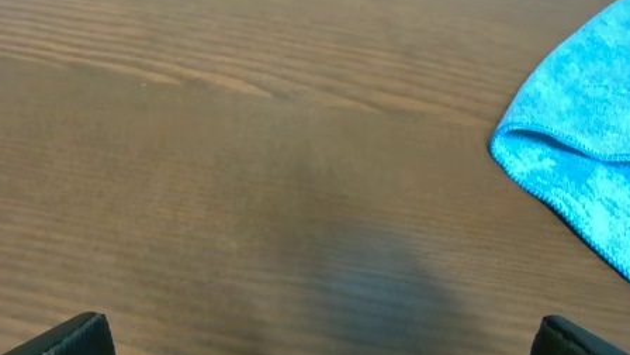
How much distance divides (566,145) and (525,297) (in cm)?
11.3

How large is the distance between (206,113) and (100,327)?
0.695 feet

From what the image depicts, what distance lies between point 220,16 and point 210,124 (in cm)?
11.7

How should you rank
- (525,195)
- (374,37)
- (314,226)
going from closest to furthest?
(314,226) → (525,195) → (374,37)

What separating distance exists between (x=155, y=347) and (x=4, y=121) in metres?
0.170

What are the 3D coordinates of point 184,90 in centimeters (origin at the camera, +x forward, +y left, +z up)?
(30.1, 8.5, 5.7)

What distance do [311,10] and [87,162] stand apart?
21.5 cm

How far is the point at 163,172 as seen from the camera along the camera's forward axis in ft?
0.846

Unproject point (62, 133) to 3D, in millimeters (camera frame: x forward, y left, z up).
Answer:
(268, 148, 26)

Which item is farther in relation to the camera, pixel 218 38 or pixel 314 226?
pixel 218 38

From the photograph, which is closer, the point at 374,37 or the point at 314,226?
the point at 314,226

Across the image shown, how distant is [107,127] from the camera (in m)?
0.274

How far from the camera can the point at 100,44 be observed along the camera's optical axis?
1.049ft

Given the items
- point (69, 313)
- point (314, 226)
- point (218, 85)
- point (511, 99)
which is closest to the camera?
point (69, 313)

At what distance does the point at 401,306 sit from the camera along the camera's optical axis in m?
0.224

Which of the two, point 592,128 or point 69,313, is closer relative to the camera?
point 69,313

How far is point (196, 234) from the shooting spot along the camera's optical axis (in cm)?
23.6

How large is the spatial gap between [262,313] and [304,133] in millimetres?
120

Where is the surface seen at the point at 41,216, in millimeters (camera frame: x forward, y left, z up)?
(233, 140, -20)

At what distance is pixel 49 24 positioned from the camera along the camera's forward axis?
1.075 feet

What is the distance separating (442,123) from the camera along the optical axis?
309 millimetres

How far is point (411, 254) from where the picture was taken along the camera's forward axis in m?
0.243

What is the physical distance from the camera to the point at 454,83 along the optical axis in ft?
1.103
